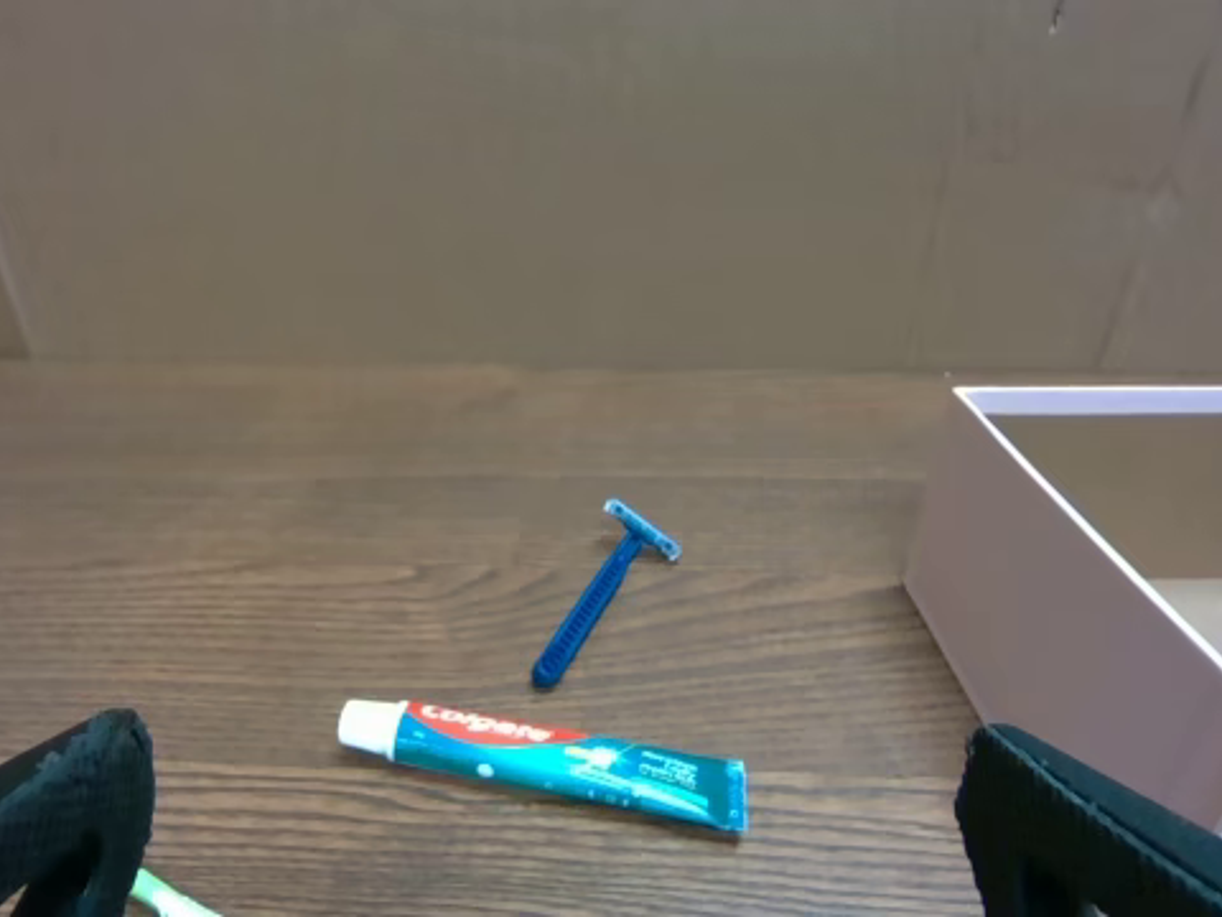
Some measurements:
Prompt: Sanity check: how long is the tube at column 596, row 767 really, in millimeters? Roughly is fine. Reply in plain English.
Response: Estimated 144 millimetres.

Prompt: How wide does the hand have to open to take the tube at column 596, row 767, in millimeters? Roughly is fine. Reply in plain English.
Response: Probably around 21 millimetres.

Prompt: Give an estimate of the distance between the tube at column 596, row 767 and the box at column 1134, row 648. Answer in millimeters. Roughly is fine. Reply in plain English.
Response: It's about 166 millimetres.

